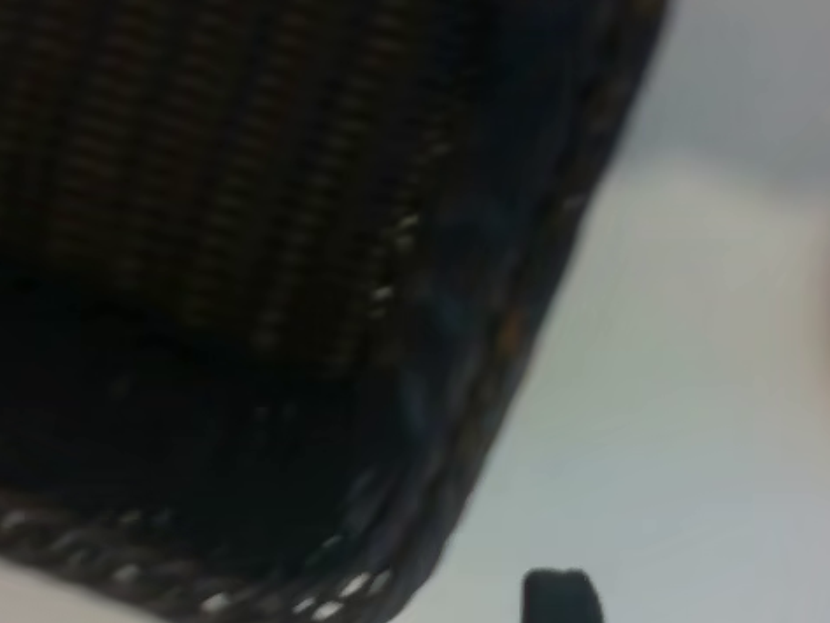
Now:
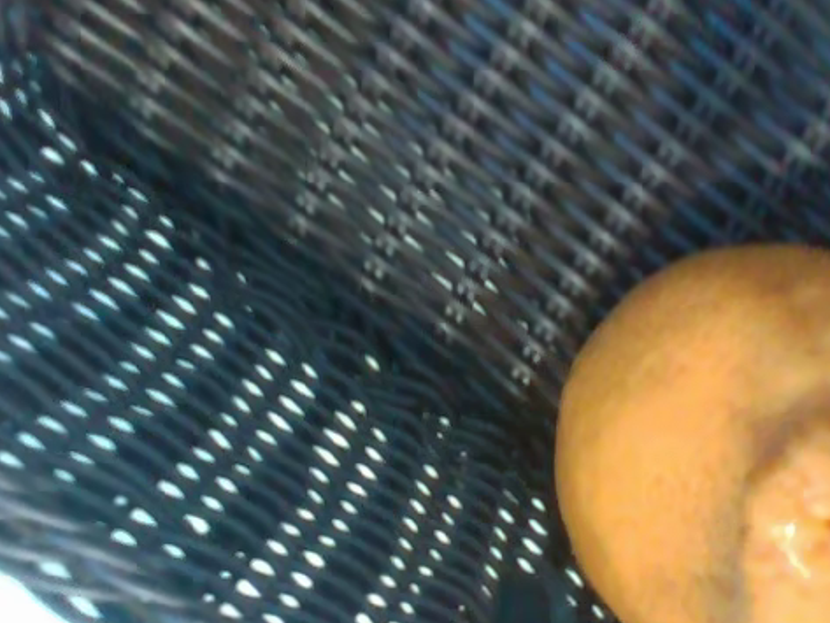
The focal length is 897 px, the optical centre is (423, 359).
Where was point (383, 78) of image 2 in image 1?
out of view
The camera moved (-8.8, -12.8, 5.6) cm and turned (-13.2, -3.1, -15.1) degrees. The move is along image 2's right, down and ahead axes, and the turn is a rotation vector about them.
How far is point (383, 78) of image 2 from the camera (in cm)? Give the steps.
Match in image 1: out of view, so can't triangulate
Depth by eye ≈ 21.2 cm
